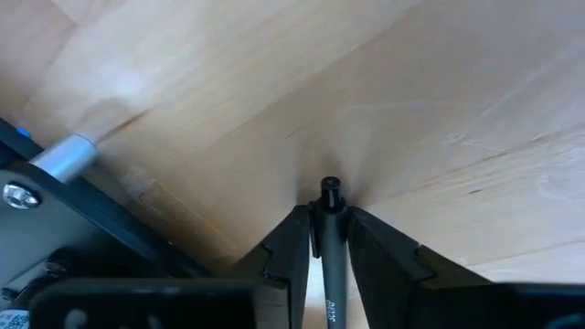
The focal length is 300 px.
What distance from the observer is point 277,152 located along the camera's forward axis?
0.334 ft

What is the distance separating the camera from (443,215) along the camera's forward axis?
0.11 m

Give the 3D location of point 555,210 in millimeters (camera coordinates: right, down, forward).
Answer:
(89, 15, 100)

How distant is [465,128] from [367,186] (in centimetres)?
3.6

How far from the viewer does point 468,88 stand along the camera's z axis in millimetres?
81

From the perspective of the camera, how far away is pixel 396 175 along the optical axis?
10.1 centimetres

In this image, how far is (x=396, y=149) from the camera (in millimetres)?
95

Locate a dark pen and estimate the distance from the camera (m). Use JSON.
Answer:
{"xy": [331, 260], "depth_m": 0.122}

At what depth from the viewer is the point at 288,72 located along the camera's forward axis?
3.35 inches

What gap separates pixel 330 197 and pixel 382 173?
0.02 metres

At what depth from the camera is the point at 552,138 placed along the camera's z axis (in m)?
0.09

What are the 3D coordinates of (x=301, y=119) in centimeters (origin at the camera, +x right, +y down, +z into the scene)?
(0.2, -1.5, 9.3)

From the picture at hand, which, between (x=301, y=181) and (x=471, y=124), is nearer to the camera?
(x=471, y=124)

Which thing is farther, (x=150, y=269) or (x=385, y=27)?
(x=150, y=269)

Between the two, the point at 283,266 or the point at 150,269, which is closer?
the point at 283,266

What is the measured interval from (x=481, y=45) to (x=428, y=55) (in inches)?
0.50

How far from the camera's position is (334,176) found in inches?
4.05

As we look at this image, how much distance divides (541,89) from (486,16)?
2.6 cm
